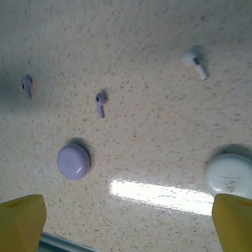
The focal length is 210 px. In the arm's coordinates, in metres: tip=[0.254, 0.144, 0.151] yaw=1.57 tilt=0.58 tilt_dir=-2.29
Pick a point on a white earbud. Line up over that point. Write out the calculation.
White earbud: at (194, 61)
Going straight down, the gripper lands at: (187, 148)
Error right in the image ≈ 0.008 m
Error up in the image ≈ 0.087 m
Image right, in the arm's axes = (cos(yaw), sin(yaw)) = (cos(1.57), sin(1.57)) = (0.001, 1.000)
Image up, in the arm's axes = (-sin(yaw), cos(yaw)) = (-1.000, 0.001)
Move = error right × image right + error up × image up = 0.008 × (0.001, 1.000) + 0.087 × (-1.000, 0.001) = (-0.087, 0.008) m
New position = tip + move = (0.254, 0.144) + (-0.087, 0.008) = (0.167, 0.152) m
Distance to move = √((-0.087)² + 0.008²) = 0.087 m
Already lined up (within 0.02 m)? 0.087 ≥ 0.02, so no
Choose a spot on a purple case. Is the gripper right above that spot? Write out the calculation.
Purple case: at (73, 161)
Going straight down, the gripper lands at: (187, 148)
Error right in the image ≈ -0.143 m
Error up in the image ≈ -0.025 m
Image right, in the arm's axes = (cos(yaw), sin(yaw)) = (cos(1.57), sin(1.57)) = (0.001, 1.000)
Image up, in the arm's axes = (-sin(yaw), cos(yaw)) = (-1.000, 0.001)
Move = error right × image right + error up × image up = -0.143 × (0.001, 1.000) + (-0.025) × (-1.000, 0.001) = (0.025, -0.143) m
New position = tip + move = (0.254, 0.144) + (0.025, -0.143) = (0.279, 0.001) m
Distance to move = √(0.025² + (-0.143)²) = 0.145 m
Lined up (within 0.02 m)? 0.145 ≥ 0.02, so no
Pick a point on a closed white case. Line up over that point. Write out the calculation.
Closed white case: at (233, 175)
Going straight down, the gripper lands at: (187, 148)
Error right in the image ≈ 0.044 m
Error up in the image ≈ -0.018 m
Image right, in the arm's axes = (cos(yaw), sin(yaw)) = (cos(1.57), sin(1.57)) = (0.001, 1.000)
Image up, in the arm's axes = (-sin(yaw), cos(yaw)) = (-1.000, 0.001)
Move = error right × image right + error up × image up = 0.044 × (0.001, 1.000) + (-0.018) × (-1.000, 0.001) = (0.018, 0.044) m
New position = tip + move = (0.254, 0.144) + (0.018, 0.044) = (0.272, 0.188) m
Distance to move = √(0.018² + 0.044²) = 0.048 m
Already lined up (within 0.02 m)? 0.048 ≥ 0.02, so no
